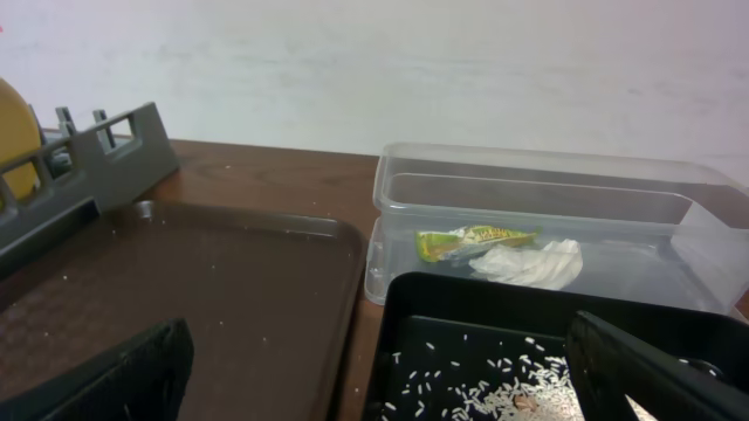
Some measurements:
the black tray @ (440, 308) L-R distance from jaws ... 5.7 centimetres right
the dark brown serving tray @ (251, 273) left-right offset from the gripper axis ... 11.6 centimetres left
the dark brown serving tray @ (251, 273) ahead of fingertips along the tool axis ... 23.1 centimetres
axial distance tip to the black tray @ (440, 308) ... 18.3 centimetres
